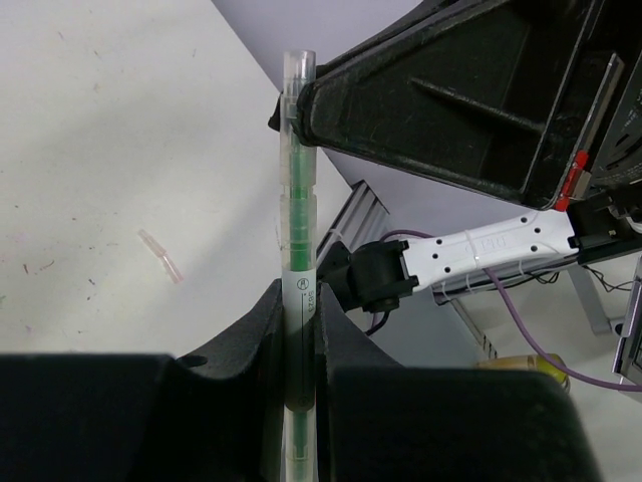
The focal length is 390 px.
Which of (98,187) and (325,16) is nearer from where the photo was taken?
(98,187)

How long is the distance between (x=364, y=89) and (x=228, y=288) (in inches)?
16.01

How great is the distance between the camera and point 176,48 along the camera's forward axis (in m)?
0.544

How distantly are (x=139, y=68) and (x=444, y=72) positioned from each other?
49.0cm

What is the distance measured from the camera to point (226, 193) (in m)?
0.523

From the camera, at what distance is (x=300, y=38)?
26.16 inches

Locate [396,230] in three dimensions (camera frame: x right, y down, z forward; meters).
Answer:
(0.161, -0.027, 0.822)

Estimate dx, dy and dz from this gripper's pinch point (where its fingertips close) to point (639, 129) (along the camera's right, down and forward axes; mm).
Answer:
(136, -64, 8)

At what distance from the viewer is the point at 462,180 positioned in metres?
0.121

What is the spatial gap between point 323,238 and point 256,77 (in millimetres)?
292

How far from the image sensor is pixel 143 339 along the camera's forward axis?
1.258 ft

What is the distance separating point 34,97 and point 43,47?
2.61 inches

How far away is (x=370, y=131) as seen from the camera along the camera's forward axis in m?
0.104

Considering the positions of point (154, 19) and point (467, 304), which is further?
point (467, 304)

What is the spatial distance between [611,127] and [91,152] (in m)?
0.441

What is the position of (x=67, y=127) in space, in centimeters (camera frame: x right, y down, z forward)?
(-25.8, -11.9, 39.8)

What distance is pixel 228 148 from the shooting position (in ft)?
1.819

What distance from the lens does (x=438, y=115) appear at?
114 mm

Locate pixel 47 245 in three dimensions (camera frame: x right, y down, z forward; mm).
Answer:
(-245, 2, 349)

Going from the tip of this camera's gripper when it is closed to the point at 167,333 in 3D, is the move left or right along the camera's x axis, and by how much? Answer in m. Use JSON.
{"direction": "left", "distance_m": 0.151}

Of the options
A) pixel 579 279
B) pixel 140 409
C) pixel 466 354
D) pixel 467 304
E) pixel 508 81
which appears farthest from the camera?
pixel 467 304

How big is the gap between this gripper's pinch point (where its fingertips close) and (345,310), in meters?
0.413

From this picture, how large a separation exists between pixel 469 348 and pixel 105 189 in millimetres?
812

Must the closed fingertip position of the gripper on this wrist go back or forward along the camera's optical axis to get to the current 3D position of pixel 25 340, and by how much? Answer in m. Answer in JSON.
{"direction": "forward", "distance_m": 0.166}

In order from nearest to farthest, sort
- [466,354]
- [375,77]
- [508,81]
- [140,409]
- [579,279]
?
[140,409] < [375,77] < [508,81] < [579,279] < [466,354]

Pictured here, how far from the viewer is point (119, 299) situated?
380mm

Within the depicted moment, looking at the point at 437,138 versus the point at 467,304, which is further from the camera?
the point at 467,304
